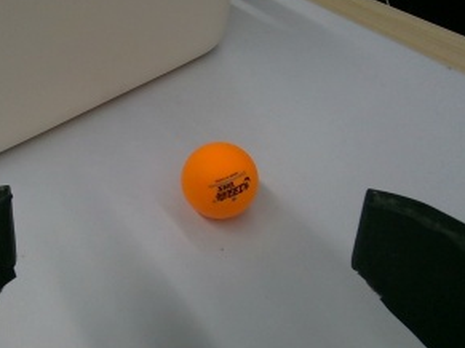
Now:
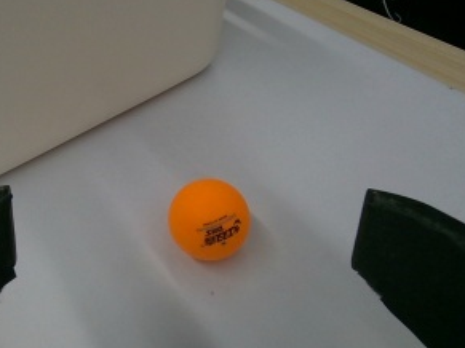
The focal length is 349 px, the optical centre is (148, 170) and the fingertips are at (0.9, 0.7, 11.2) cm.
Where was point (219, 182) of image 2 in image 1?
[230, 145]
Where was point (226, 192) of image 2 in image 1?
[236, 153]
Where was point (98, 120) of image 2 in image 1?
[111, 94]
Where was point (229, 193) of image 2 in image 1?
[239, 155]
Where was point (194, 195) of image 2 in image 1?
[207, 155]
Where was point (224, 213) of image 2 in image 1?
[235, 170]
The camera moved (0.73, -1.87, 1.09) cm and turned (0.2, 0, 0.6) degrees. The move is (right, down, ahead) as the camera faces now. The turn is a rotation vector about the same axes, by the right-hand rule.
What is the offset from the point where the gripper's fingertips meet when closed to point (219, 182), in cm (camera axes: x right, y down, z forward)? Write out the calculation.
In image 1: (230, 145)
Lens distortion: small
Corrected for the turn = (230, 145) rotated by (-0.2, 0, -0.6) degrees = (230, 145)
Disparity in y = 145 − 182 = -37 px
Pixels from centre = 145 − 170 = -25 px
Depth = (focal length × move down − pixels from centre × move ahead) / disparity = (349 × (-1.87) − (-25) × 1.09) / (-37) = (-652.63 − (-27.25)) / (-37) = -625.38 / (-37) = 16.9 cm
Right of the camera = (x − centre x) × depth / focal length = (219 − 148) × 16.9 / 349 = 3.4 cm
Down from the camera = (y − centre y) × depth / focal length = (182 − 170) × 16.9 / 349 = 0.6 cm
From the fingertips = (right, down, depth) − fingertips = (3.4, 0.6, 16.9) − (0.9, 0.7, 11.2) = (2.5, -0.1, 5.7) cm
Would closing now pinch that exact spot? no
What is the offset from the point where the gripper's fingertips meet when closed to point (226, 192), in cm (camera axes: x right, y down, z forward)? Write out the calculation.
In image 1: (236, 153)
Lens distortion: small
Corrected for the turn = (236, 153) rotated by (-0.2, 0, -0.6) degrees = (236, 153)
Disparity in y = 153 − 192 = -39 px
Pixels from centre = 153 − 170 = -17 px
Depth = (focal length × move down − pixels from centre × move ahead) / disparity = (349 × (-1.87) − (-17) × 1.09) / (-39) = (-652.63 − (-18.53)) / (-39) = -634.1 / (-39) = 16.3 cm
Right of the camera = (x − centre x) × depth / focal length = (226 − 148) × 16.3 / 349 = 3.6 cm
Down from the camera = (y − centre y) × depth / focal length = (192 − 170) × 16.3 / 349 = 1.0 cm
From the fingertips = (right, down, depth) − fingertips = (3.6, 1.0, 16.3) − (0.9, 0.7, 11.2) = (2.7, 0.3, 5.1) cm
Would closing now pinch that exact spot? no
